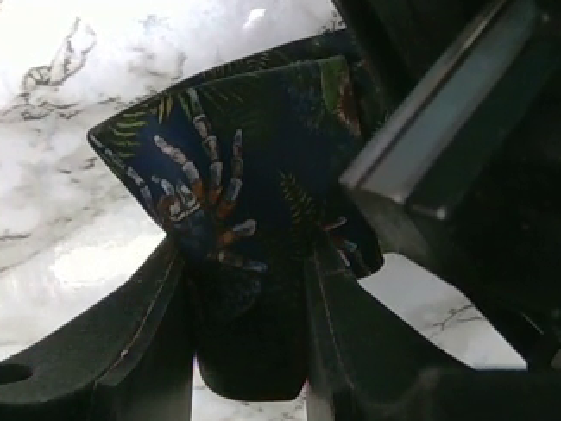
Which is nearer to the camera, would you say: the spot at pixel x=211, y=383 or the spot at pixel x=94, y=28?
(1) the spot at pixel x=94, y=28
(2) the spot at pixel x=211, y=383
2
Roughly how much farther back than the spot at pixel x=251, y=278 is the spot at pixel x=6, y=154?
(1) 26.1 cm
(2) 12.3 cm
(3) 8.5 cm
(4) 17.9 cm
3
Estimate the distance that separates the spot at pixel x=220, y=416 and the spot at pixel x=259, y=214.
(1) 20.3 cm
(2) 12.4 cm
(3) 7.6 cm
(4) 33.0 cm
2
